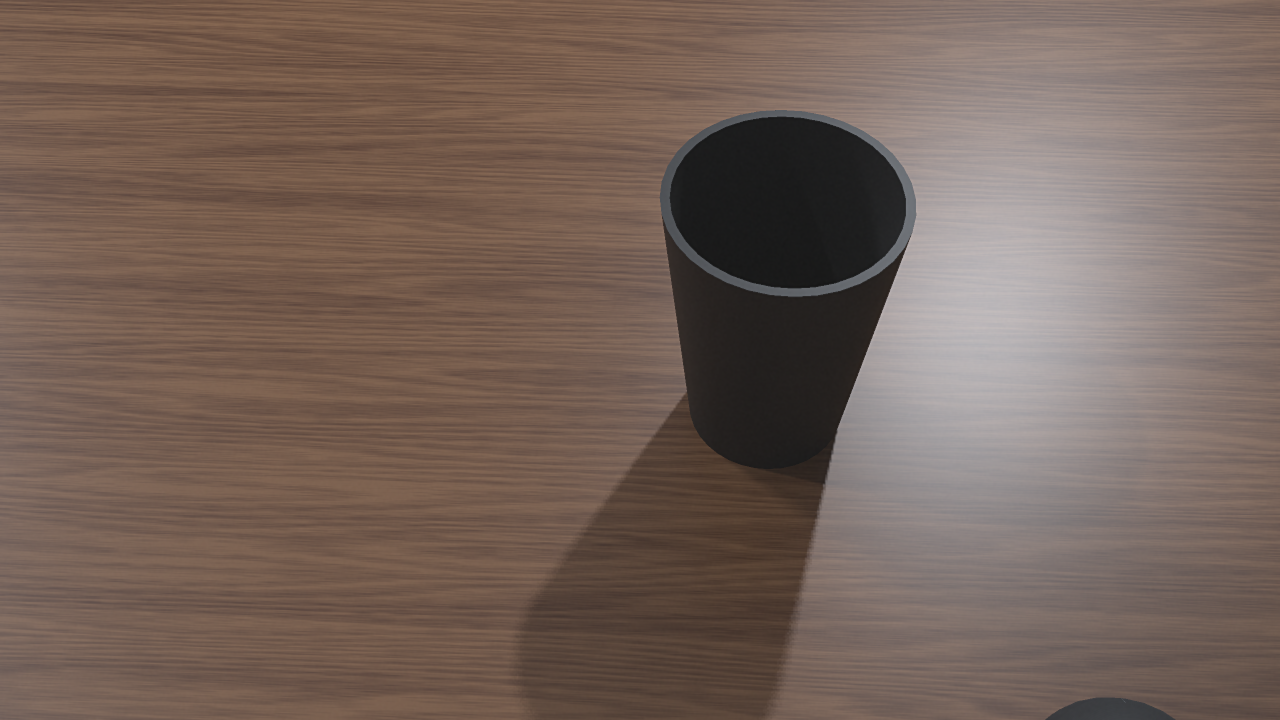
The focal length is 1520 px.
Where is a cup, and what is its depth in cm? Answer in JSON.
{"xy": [780, 234], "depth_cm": 51.5}
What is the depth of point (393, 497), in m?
0.519
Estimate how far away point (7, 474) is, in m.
0.525
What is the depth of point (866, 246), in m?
0.494
